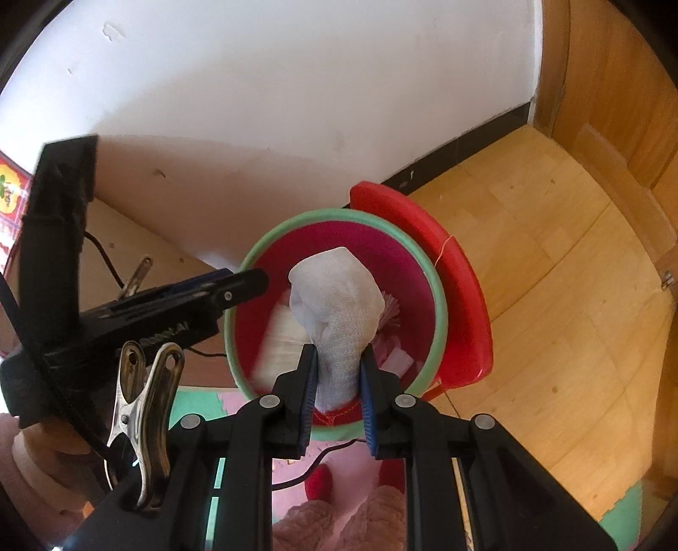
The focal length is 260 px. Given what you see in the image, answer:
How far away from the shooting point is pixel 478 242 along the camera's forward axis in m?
0.729

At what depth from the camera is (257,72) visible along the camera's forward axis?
332 mm

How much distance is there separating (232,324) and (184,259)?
0.380m

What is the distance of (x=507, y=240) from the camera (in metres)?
0.701

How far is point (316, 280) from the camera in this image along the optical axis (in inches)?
4.97

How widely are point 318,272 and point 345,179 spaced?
60.8cm

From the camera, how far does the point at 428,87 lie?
491 mm

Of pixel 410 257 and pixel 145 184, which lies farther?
pixel 145 184

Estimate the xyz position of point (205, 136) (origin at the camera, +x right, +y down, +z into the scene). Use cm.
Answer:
(-25.8, -28.4, 39.5)

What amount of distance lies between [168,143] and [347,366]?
0.513m

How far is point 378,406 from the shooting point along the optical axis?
7.7 centimetres

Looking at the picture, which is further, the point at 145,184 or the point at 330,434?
the point at 145,184

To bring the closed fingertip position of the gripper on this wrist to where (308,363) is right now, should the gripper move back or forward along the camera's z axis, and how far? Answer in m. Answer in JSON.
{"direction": "back", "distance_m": 0.026}

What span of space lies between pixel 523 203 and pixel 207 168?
3.113ft

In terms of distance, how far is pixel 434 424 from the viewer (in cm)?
6.6

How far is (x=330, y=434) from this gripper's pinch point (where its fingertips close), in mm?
115

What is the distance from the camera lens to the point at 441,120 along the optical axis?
0.611m

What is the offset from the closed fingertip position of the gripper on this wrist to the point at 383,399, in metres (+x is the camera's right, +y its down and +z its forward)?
(0.013, 0.002, -0.049)

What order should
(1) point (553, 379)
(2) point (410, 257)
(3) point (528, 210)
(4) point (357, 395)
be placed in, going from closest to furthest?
(4) point (357, 395)
(2) point (410, 257)
(1) point (553, 379)
(3) point (528, 210)

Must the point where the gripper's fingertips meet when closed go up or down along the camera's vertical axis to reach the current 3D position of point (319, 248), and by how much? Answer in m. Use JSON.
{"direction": "up", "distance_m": 0.085}

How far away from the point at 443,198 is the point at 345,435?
809 mm

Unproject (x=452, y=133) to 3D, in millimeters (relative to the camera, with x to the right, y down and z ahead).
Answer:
(358, -482, 677)

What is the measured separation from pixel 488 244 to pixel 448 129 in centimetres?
38.3

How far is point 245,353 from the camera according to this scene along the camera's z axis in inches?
11.67

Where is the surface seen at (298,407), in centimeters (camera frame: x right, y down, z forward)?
(-1.3, 4.0, 7.8)

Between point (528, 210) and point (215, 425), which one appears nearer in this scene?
point (215, 425)

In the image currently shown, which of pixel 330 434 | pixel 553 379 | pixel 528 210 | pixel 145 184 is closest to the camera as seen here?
pixel 330 434
